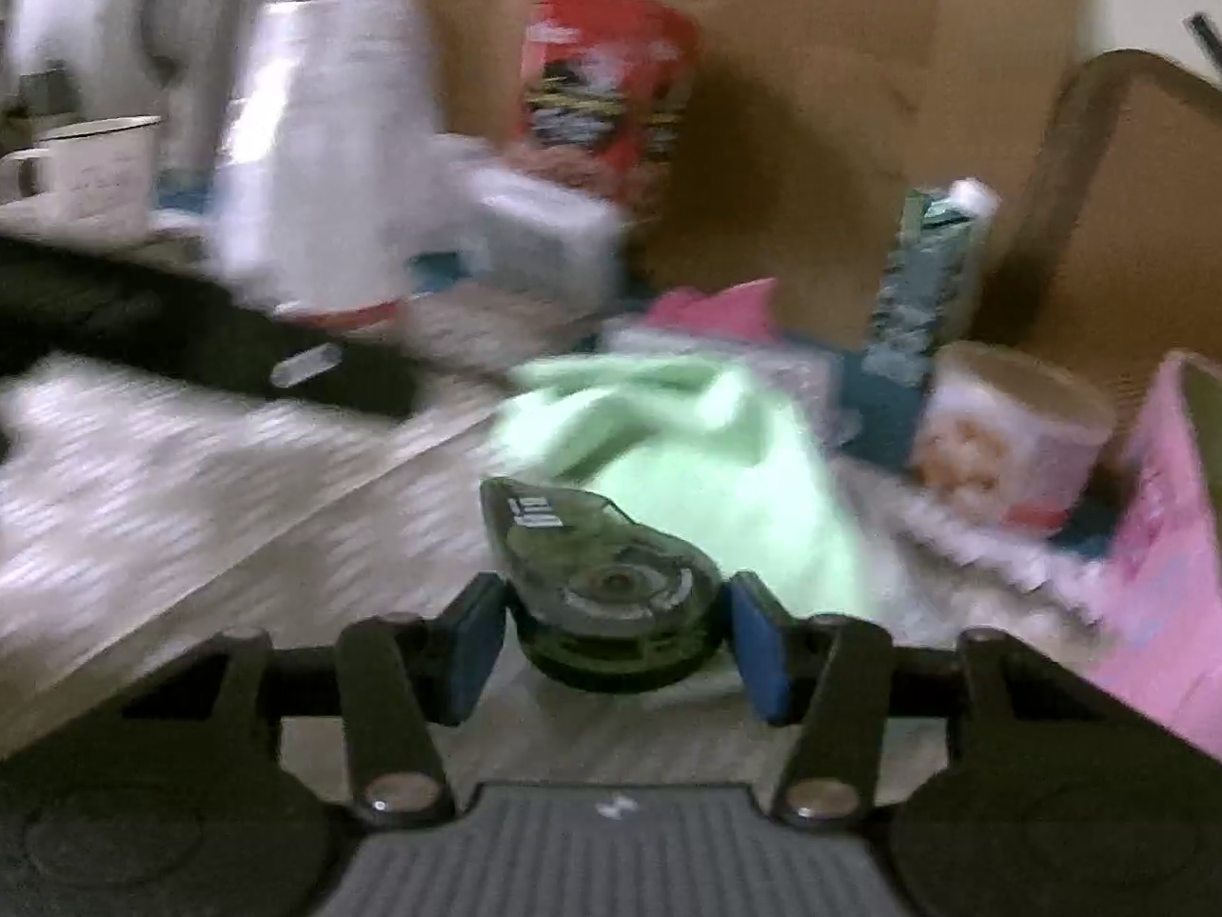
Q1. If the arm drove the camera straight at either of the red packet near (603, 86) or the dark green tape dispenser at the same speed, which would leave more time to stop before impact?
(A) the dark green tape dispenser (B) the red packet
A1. B

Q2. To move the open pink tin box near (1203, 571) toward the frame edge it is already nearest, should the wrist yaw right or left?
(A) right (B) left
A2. B

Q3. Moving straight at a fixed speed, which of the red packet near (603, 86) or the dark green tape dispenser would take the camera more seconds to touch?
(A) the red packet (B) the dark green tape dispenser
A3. A

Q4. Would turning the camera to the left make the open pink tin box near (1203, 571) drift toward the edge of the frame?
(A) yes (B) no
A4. A

